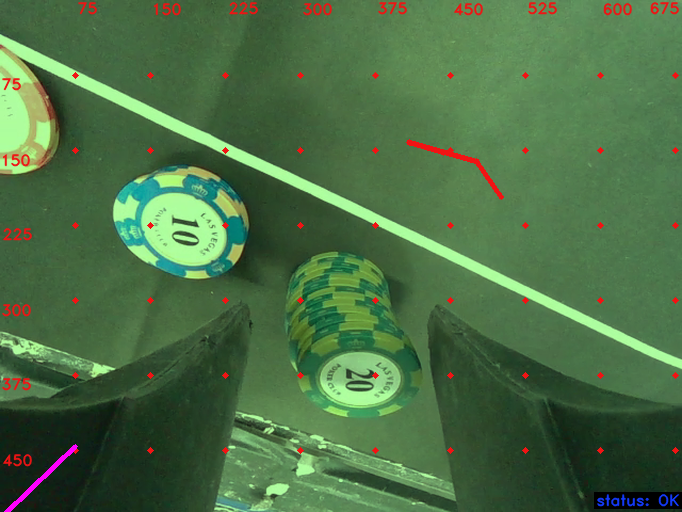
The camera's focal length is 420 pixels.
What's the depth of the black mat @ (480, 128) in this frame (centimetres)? 12.9 centimetres
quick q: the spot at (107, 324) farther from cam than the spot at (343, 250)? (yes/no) yes
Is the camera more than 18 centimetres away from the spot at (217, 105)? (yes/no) no
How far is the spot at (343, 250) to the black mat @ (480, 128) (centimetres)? 6.2 centimetres
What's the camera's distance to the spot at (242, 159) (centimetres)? 13.7 centimetres
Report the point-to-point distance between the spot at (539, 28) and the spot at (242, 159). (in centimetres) 9.5 centimetres
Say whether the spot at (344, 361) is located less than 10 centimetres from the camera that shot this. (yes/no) no
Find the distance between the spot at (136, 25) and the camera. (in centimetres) 11.6 centimetres
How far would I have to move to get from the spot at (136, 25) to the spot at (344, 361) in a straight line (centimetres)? 11.3 centimetres
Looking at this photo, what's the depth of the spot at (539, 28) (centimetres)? 11.3 centimetres
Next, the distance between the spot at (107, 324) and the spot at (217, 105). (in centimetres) 11.6 centimetres
